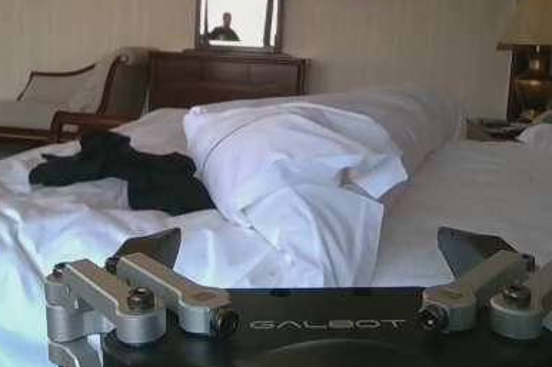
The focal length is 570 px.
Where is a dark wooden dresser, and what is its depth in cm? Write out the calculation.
Location: (189, 77)
Opposite edges: (151, 80), (305, 74)
Size in pixels = sqrt((305 - 151)^2 + (80 - 74)^2) = 154 px
True size ≈ 112.9 cm
Depth = focal length * true size / size in pixels = 570 * 112.9 / 154 = 417.9 cm
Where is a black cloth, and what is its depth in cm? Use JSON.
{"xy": [165, 184], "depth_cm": 111.1}
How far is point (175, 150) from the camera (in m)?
1.680
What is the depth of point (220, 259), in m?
0.886
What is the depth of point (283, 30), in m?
4.450
